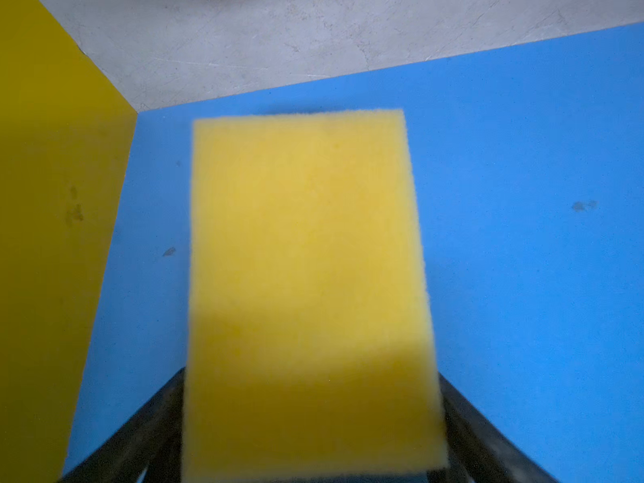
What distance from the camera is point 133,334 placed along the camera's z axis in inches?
4.53

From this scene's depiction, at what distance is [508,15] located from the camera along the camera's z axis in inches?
12.74

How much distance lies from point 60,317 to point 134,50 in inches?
12.78

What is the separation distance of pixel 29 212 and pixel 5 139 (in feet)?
0.082

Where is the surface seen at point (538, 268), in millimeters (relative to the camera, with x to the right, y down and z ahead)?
(85, 10, 113)

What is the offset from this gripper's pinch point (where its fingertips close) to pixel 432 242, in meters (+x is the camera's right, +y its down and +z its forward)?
(0.054, -0.047, 0.023)

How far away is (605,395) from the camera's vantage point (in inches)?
3.89

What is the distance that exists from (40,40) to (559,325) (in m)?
0.232

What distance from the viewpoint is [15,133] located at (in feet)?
0.302

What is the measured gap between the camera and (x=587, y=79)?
0.140 m

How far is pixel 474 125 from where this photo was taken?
136 millimetres

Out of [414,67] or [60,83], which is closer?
[60,83]

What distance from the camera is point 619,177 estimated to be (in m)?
0.123

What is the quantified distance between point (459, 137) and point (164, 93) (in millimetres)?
379

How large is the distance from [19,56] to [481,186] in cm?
19.7

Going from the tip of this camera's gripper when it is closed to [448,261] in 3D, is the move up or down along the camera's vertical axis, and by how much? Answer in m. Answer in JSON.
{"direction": "up", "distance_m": 0.040}

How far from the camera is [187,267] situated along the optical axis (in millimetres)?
123

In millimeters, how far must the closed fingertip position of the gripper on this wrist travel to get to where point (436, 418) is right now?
43

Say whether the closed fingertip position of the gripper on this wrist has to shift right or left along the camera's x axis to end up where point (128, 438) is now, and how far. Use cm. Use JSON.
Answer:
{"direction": "left", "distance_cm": 3.8}

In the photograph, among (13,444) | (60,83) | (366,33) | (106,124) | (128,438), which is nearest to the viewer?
(128,438)

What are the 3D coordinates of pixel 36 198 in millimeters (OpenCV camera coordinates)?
(-113, -16, 98)

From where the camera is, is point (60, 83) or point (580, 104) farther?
point (580, 104)

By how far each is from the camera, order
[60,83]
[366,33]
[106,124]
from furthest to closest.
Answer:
[366,33] > [106,124] > [60,83]

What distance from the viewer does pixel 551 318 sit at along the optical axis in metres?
0.107

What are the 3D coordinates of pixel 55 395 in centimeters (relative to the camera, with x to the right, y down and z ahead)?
(-10.4, 5.6, 10.0)

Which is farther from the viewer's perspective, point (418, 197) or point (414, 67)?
point (414, 67)

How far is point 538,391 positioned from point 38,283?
185 millimetres
